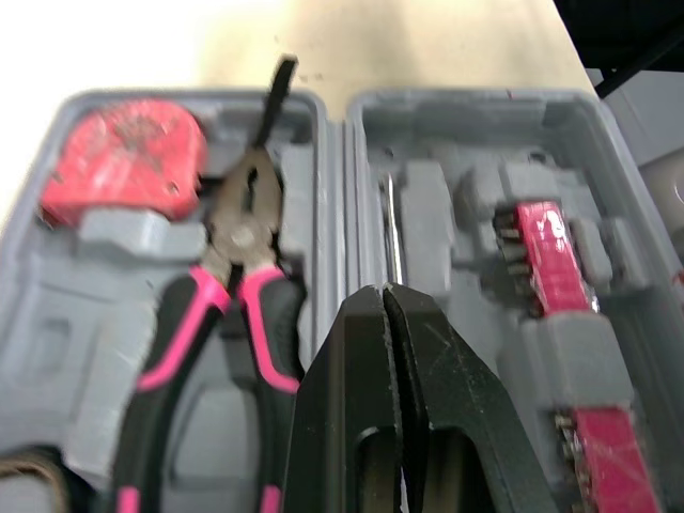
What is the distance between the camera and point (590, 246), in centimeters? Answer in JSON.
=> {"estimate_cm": 15.9}
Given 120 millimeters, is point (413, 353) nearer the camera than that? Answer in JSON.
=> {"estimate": true}
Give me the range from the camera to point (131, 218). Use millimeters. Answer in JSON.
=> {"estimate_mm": 161}
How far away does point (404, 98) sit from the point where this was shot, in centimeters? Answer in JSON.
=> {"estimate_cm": 18.7}
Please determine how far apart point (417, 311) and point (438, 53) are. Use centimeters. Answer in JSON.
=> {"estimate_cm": 20.8}
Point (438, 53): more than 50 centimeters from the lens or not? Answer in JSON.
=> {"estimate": false}
